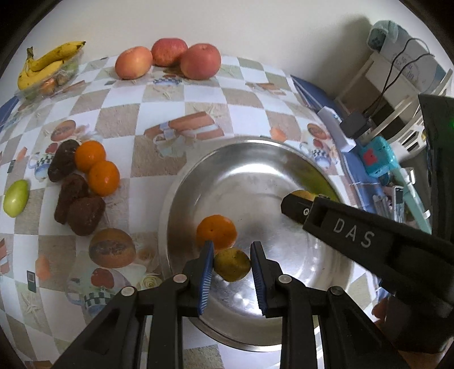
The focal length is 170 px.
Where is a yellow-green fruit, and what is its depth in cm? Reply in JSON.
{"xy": [232, 264], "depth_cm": 10.9}
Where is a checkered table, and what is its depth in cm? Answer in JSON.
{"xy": [199, 96], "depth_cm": 23.6}
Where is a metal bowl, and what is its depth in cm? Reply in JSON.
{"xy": [182, 184], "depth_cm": 15.0}
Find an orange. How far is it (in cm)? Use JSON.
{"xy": [216, 232], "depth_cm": 14.6}
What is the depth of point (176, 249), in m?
0.14
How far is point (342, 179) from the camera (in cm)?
27.3
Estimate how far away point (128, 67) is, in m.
0.19
